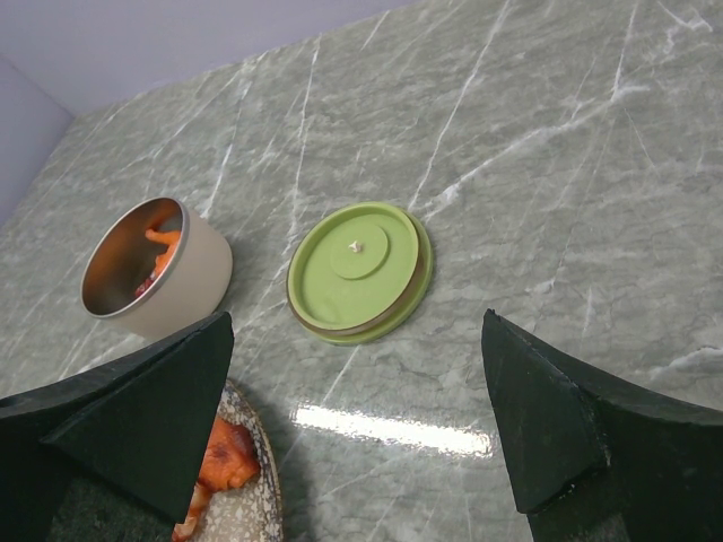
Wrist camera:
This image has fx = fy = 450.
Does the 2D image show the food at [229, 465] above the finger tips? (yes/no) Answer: No
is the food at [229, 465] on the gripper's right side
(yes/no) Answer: No
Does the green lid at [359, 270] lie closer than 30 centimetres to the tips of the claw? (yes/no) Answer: Yes
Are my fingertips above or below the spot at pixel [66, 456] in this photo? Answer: Above
